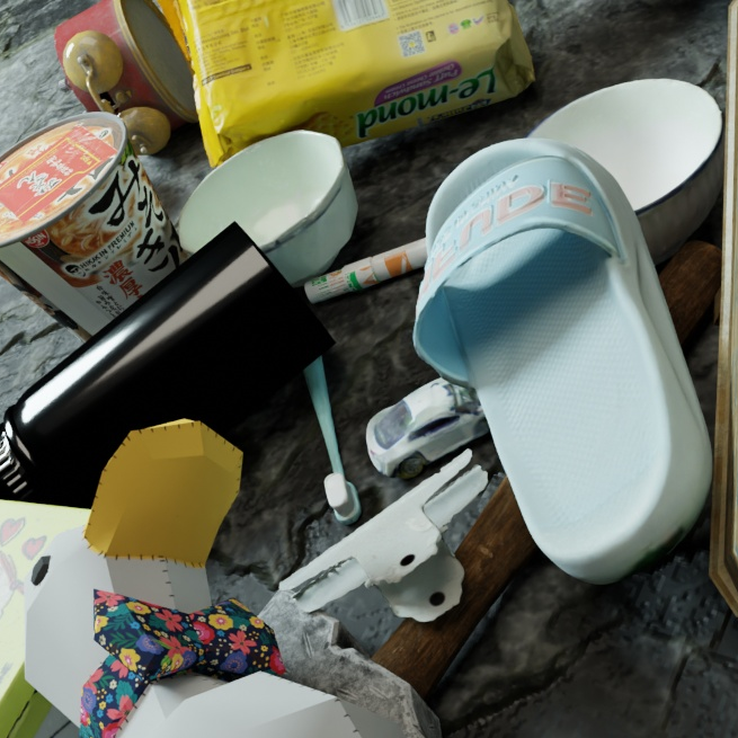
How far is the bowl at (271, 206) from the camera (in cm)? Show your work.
Opposite edges: (180, 212), (358, 212)
Actual size ≈ 11.4 cm
Apparent size = 358 − 180 = 178 px
Focal length ≈ 1030 px
Depth = focal length × actual size ÷ apparent size = 1030 × 11.4 ÷ 178 = 66.0 cm
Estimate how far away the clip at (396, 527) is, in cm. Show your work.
Opposite edges: (299, 608), (488, 474)
Actual size ≈ 9.6 cm
Apparent size = √((488 − 299)² + (608 − 474)²) = 232 px
Depth = focal length × actual size ÷ apparent size = 1030 × 9.6 ÷ 232 = 42.6 cm
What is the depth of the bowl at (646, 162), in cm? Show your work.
Opposite edges: (571, 101), (697, 229)
Actual size ≈ 9.6 cm
Apparent size = √((697 − 571)² + (229 − 101)²) = 180 px
Depth = focal length × actual size ÷ apparent size = 1030 × 9.6 ÷ 180 = 54.9 cm
